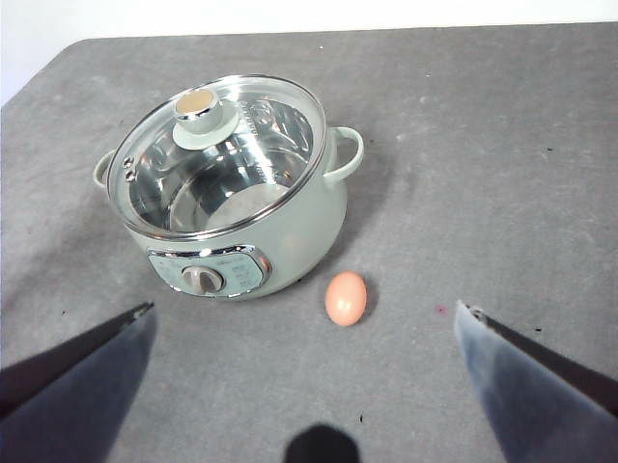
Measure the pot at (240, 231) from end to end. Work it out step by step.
Physical size ≈ 22.3 cm
Edges: (143, 250), (327, 125)
Apparent size = √((327 - 143)² + (250 - 125)²) = 222 px
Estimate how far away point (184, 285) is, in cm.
44.1
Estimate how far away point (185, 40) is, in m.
0.897
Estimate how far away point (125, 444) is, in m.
0.427
